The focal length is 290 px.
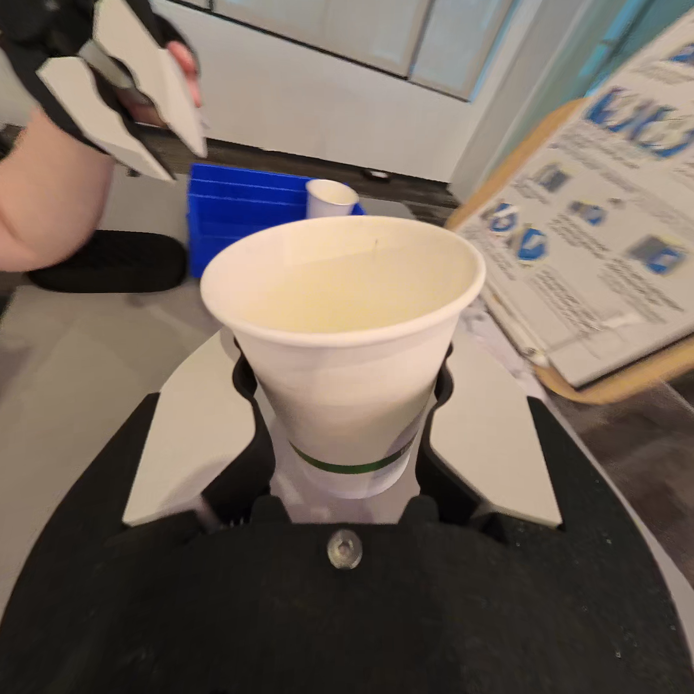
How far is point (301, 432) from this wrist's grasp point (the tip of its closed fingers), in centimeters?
5.8

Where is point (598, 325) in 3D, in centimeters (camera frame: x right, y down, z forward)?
(26.9, -2.3, 31.1)

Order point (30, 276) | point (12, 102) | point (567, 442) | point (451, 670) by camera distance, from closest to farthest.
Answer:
point (451, 670), point (567, 442), point (30, 276), point (12, 102)

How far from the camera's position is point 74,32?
18.1cm

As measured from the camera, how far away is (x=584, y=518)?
0.057m

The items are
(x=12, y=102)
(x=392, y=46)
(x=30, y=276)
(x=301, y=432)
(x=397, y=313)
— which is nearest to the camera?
(x=301, y=432)

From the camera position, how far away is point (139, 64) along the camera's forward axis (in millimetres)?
174

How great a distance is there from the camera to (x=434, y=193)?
3163 millimetres

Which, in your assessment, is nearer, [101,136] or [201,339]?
[101,136]

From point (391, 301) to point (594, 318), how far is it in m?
0.310

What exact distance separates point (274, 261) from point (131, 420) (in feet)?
0.251

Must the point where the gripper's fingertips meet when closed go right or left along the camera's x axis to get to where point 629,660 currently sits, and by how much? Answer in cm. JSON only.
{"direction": "right", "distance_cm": 4.0}

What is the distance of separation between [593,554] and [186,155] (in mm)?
2876

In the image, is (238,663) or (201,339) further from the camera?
(201,339)

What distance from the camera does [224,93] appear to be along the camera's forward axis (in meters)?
2.195

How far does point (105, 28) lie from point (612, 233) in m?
0.456

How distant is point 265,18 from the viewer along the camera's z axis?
201.4 cm

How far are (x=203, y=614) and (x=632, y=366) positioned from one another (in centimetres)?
39.1

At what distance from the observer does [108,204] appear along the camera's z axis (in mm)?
517

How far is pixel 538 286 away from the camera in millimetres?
360

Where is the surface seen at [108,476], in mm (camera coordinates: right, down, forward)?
(-51, 28, 63)

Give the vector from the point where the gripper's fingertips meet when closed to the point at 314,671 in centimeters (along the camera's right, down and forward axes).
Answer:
(-0.4, 5.1, -10.6)

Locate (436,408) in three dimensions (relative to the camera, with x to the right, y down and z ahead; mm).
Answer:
(25, 17, 82)

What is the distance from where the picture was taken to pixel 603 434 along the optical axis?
152.6cm

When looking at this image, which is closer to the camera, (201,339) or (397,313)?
(397,313)

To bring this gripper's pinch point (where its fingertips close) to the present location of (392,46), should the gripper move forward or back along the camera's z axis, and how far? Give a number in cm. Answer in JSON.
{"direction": "forward", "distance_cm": 217.7}

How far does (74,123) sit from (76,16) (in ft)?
0.203
